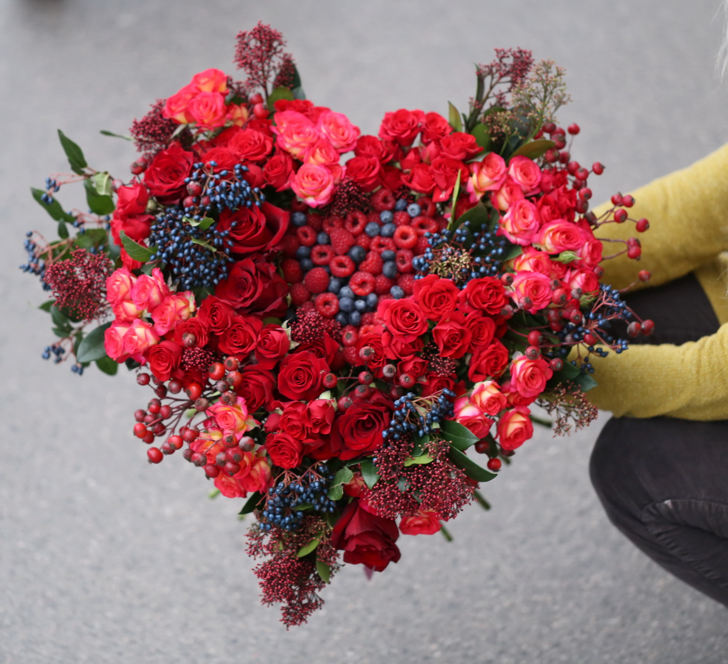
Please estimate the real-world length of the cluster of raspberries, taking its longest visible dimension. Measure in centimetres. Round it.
14
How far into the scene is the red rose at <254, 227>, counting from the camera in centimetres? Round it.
85
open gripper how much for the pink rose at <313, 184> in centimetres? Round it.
4
